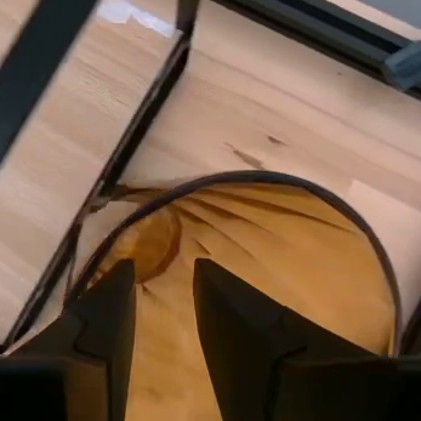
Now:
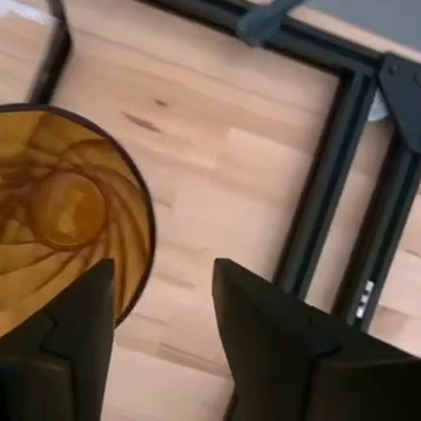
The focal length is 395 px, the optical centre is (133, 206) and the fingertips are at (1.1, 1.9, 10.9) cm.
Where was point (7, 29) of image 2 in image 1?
[125, 38]
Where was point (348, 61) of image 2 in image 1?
out of view
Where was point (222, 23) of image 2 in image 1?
[363, 59]
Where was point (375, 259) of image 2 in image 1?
out of view
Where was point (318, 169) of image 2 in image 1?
out of view
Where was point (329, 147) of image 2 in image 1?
out of view
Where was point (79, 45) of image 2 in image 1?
[193, 65]
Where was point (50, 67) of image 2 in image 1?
[161, 84]
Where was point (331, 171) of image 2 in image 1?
out of view
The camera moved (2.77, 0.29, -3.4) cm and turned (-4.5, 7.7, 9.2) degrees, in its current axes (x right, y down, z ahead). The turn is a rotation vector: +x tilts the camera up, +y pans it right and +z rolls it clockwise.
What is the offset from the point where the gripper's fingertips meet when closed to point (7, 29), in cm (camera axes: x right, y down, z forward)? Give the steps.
Match in image 1: (125, 38)
Lens distortion: small
Without the rotation = (125, 38) rotated by (4.5, -7.7, -9.2) degrees = (39, 5)
Parallax in x = 39 - 7 = 32 px
Pixels from centre = 39 - 133 = -94 px
Depth = (focal length · move right - pixels from centre · move ahead) / parallax = (395 · 2.77 - (-94) · (-3.4)) / 32 = (1094.15 - 319.6) / 32 = 774.55 / 32 = 24.2 cm
Right of the camera ≈ -7.8 cm
Down from the camera ≈ -10.9 cm
Offset = (right, down, depth) - fingertips = (-7.8, -10.9, 24.2) - (1.1, 1.9, 10.9) = (-8.9, -12.8, 13.3) cm
Would the fingertips close on that exact spot? no
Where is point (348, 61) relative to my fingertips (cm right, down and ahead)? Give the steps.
Match in image 1: out of view, so can't triangulate
Estimated depth ≈ 28.3 cm
Right of the camera ≈ 15.6 cm
Down from the camera ≈ -10.5 cm
Offset = (right, down, depth) - fingertips = (15.6, -10.5, 28.3) - (1.1, 1.9, 10.9) = (14.5, -12.4, 17.4) cm
Would the fingertips close on that exact spot? no
